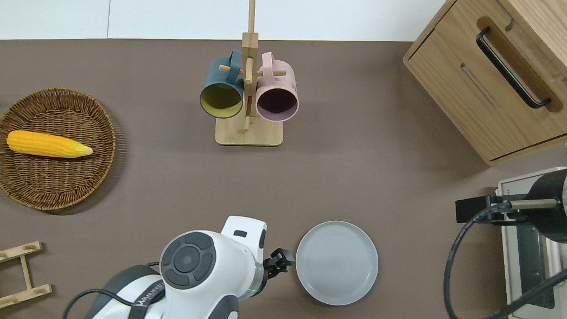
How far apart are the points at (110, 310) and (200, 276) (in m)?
0.135
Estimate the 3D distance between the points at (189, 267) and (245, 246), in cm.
14.9
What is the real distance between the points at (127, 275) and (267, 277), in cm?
26.4
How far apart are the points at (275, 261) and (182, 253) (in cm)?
25.9
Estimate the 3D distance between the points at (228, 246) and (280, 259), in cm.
20.8
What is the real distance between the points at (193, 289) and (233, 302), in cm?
7.9
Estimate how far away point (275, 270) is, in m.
0.684
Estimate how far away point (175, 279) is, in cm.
41.8
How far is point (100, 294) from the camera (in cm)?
47.1
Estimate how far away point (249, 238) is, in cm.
56.9
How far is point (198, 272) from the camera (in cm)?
41.8
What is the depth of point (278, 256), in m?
0.651
